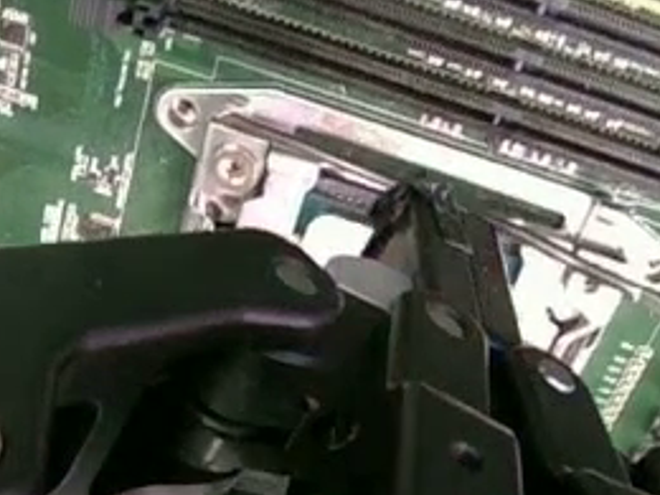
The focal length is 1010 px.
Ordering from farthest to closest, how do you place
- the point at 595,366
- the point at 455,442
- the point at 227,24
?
1. the point at 595,366
2. the point at 227,24
3. the point at 455,442

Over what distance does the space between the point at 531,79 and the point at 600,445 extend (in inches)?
3.13

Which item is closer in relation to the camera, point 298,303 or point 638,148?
point 298,303

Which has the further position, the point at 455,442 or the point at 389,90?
the point at 389,90

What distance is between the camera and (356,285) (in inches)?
5.22

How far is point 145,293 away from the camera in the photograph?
0.330ft

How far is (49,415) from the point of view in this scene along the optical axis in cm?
8.0

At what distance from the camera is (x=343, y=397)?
11.5cm

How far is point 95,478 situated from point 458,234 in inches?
3.04

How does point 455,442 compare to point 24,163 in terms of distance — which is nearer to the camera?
point 455,442

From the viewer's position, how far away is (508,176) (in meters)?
0.186

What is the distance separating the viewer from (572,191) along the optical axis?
18.6cm

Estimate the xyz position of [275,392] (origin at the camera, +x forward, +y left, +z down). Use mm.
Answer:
(111, 6, 16)

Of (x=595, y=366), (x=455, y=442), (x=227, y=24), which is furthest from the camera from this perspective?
(x=595, y=366)

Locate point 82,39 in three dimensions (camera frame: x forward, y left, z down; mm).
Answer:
(185, 44, -37)

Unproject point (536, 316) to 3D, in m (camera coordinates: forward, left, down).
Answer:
(0.195, -0.040, 0.014)

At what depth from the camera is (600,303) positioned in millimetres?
193

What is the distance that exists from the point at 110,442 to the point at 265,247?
3.1cm

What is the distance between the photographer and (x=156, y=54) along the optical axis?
0.605ft

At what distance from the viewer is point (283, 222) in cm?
18.8

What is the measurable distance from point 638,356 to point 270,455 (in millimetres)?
113

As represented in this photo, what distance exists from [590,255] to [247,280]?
0.322 feet

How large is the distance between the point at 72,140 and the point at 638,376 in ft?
0.400
